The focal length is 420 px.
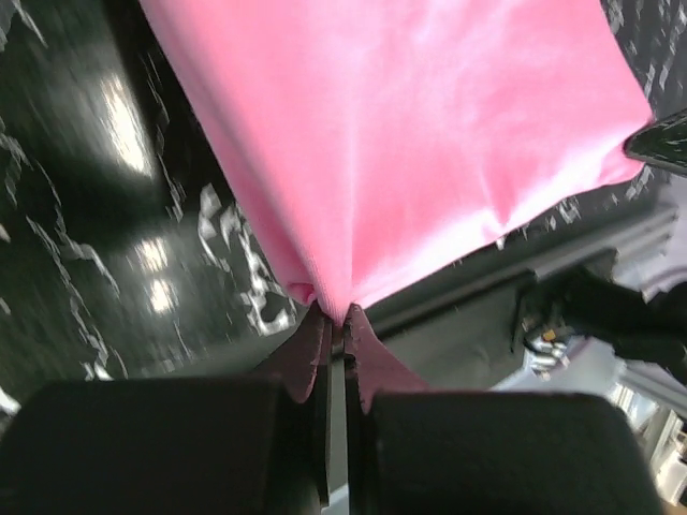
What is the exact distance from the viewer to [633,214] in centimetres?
52.3

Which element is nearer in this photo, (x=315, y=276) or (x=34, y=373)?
(x=315, y=276)

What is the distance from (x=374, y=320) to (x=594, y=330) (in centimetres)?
37.9

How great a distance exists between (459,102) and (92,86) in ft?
0.505

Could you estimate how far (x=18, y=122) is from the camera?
144 millimetres

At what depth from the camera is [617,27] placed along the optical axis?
0.358m

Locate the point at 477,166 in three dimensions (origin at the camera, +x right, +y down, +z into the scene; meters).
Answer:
(0.061, -0.044, 0.192)

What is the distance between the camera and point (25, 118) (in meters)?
0.145

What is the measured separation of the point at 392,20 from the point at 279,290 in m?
0.144

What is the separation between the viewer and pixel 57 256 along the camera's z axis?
0.164 metres

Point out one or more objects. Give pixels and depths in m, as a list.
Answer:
- shirt (408, 141): 0.176 m

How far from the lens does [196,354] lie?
215 millimetres

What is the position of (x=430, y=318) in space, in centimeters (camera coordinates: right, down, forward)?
(6.7, 4.4, 32.7)

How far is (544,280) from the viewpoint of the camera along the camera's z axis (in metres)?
0.415

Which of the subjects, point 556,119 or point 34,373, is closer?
point 34,373

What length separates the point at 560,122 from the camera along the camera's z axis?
0.714 feet

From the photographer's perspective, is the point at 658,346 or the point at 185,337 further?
the point at 658,346

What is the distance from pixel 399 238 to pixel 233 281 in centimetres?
9.9
